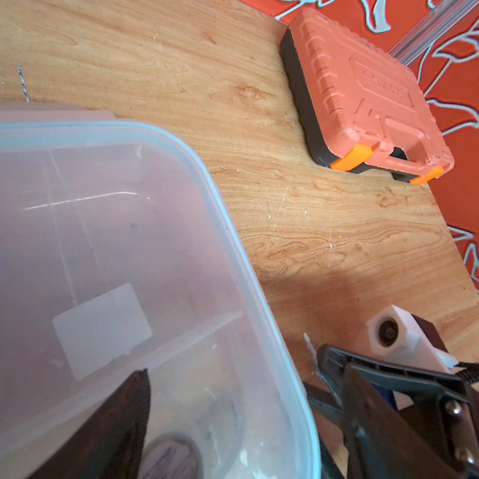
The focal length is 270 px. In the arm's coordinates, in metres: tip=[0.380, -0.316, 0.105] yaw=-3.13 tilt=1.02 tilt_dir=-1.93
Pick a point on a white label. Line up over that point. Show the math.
White label: pixel (100, 330)
Where the gripper would land: (165, 378)
Offset right in the image ~ -0.041 m
Offset up in the image ~ 0.024 m
Image right, in the arm's axes = (cos(yaw), sin(yaw)) = (cos(-3.13), sin(-3.13)) = (-1.000, -0.012)
Image up, in the arm's axes = (-sin(yaw), cos(yaw)) = (0.012, -1.000)
Move = offset right * image right + offset up * image up = -0.041 * (-1.000, -0.012) + 0.024 * (0.012, -1.000) = (0.041, -0.024) m
New position = tip + move = (0.380, -0.316) + (0.041, -0.024) = (0.421, -0.340) m
Distance to move = sqrt(0.041**2 + (-0.024)**2) = 0.048 m
Lined up already (within 0.02 m)? 0.048 >= 0.02, so no
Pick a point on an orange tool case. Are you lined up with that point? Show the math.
Orange tool case: pixel (369, 123)
Where the gripper would land: (165, 378)
Offset right in the image ~ 0.186 m
Offset up in the image ~ 0.238 m
Image right, in the arm's axes = (cos(yaw), sin(yaw)) = (cos(-3.13), sin(-3.13)) = (-1.000, -0.012)
Image up, in the arm's axes = (-sin(yaw), cos(yaw)) = (0.012, -1.000)
Move = offset right * image right + offset up * image up = 0.186 * (-1.000, -0.012) + 0.238 * (0.012, -1.000) = (-0.183, -0.240) m
New position = tip + move = (0.380, -0.316) + (-0.183, -0.240) = (0.197, -0.556) m
Distance to move = sqrt((-0.183)**2 + (-0.240)**2) = 0.302 m
Lined up (within 0.02 m)? 0.302 >= 0.02, so no
